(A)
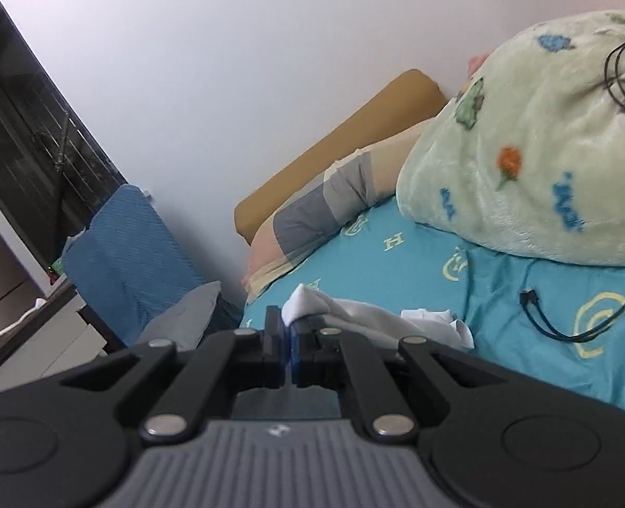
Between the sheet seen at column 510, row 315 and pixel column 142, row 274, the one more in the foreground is the sheet seen at column 510, row 315.
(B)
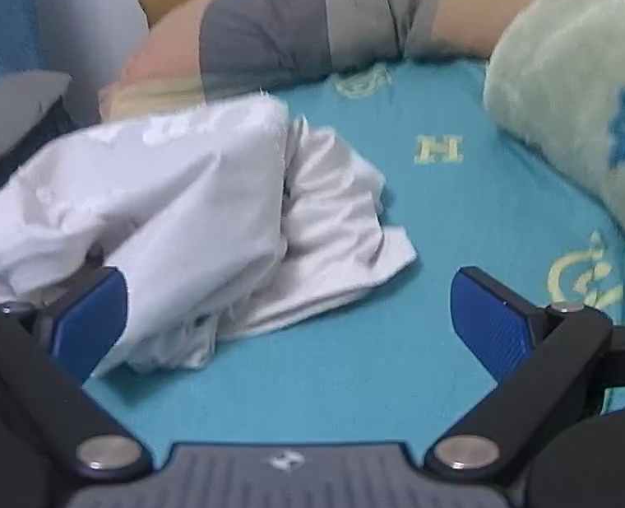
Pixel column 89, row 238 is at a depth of 0.4m.
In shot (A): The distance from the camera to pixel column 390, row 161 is 0.9m.
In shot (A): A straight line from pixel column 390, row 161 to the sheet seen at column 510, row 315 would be 0.6m long.
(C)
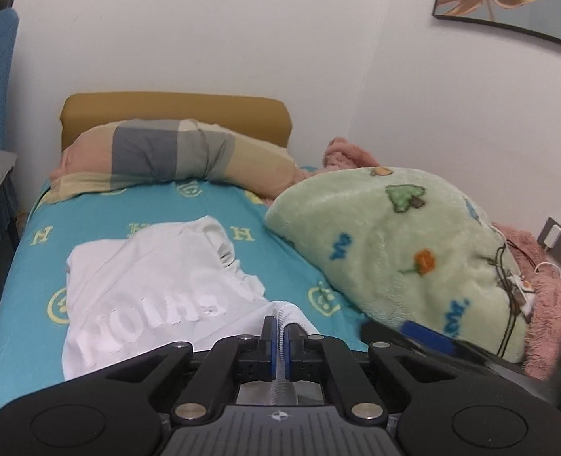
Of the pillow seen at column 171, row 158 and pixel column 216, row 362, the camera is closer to pixel column 216, row 362.
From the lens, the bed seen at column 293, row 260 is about 0.6m away.
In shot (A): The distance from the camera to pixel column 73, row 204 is 1.7m.
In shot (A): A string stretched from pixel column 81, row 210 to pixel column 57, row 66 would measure 0.7m.
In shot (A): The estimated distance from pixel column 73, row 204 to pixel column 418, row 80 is 1.7m.
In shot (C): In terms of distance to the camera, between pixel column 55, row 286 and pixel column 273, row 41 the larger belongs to pixel column 273, row 41.
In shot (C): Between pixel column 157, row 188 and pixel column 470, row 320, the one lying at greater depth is pixel column 157, row 188.
